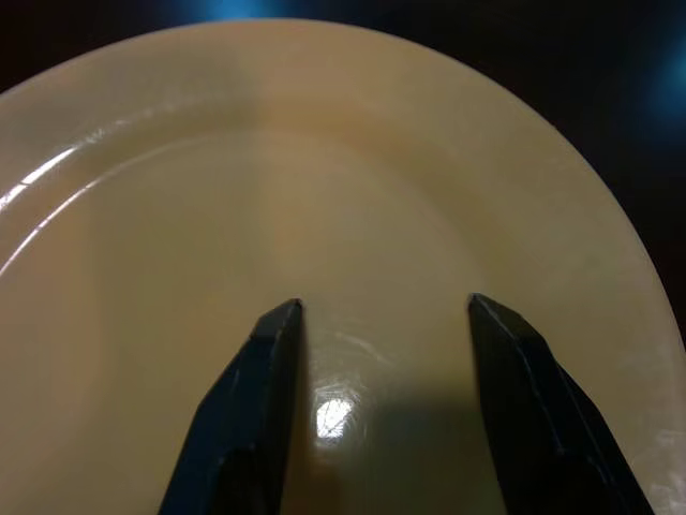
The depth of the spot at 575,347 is 3.6 in.
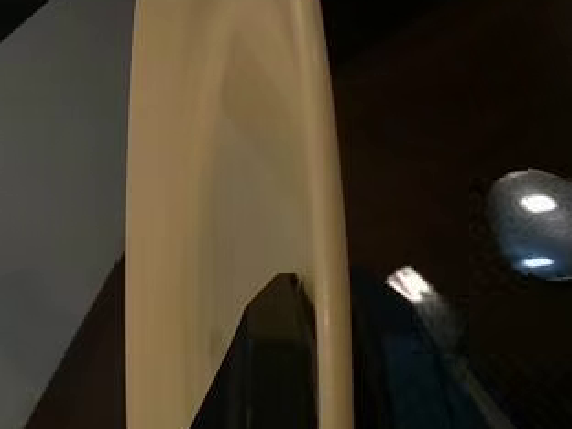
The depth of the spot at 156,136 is 8.2 in.
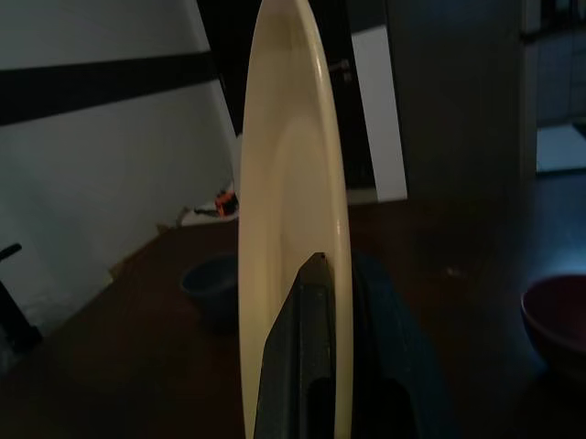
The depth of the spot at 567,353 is 9.2 in.
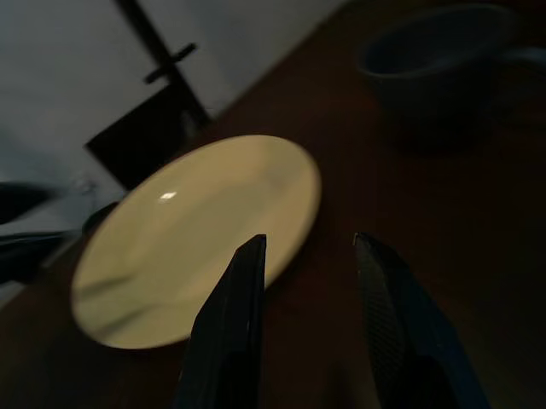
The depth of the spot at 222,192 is 11.8 in.
